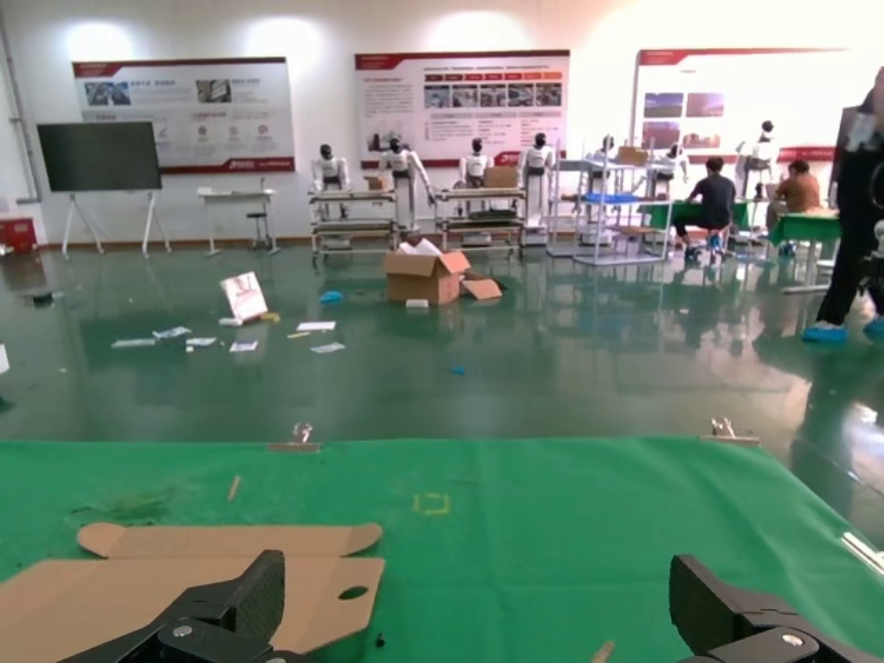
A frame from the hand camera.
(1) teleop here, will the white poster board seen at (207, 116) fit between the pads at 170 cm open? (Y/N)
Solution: Y
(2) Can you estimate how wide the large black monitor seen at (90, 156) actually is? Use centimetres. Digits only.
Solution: 67.7
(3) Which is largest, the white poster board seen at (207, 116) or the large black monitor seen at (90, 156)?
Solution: white poster board
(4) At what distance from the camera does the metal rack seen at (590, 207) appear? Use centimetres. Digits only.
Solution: 582.1
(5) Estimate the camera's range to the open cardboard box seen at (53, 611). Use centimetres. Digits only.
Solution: 42.5
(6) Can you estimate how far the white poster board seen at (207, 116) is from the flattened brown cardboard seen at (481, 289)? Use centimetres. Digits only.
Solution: 357.9
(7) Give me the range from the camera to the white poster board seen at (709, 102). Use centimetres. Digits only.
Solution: 564.5
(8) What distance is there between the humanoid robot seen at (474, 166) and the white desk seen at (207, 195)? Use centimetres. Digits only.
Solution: 294.2
